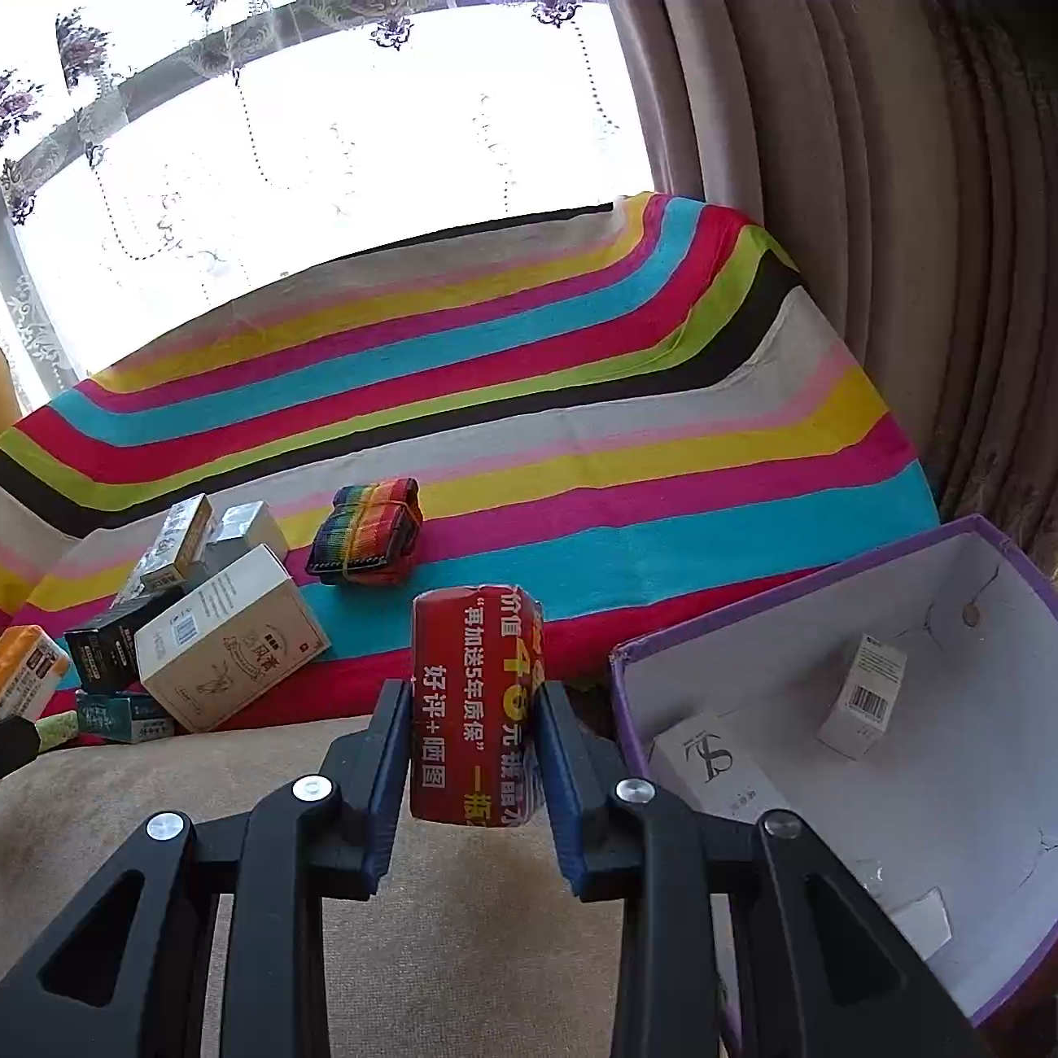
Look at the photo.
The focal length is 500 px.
If you set the beige box located at (214,652) next to the red box located at (476,640) on a table, which would be smaller?
A) the red box B) the beige box
A

Moving the red box located at (476,640) horizontally to reach the black box located at (101,644): right or left?
A) right B) left
B

Which horizontal direction in the frame leads the beige box located at (214,652) to the red box located at (476,640)?
A) left B) right
B

Seen from the camera, does the beige box located at (214,652) appear farther or closer than the red box located at (476,640)?
A) farther B) closer
A

Looking at the red box located at (476,640), would the black box located at (101,644) have to come closer to the camera or go farther from it to end up there?
A) closer B) farther
A

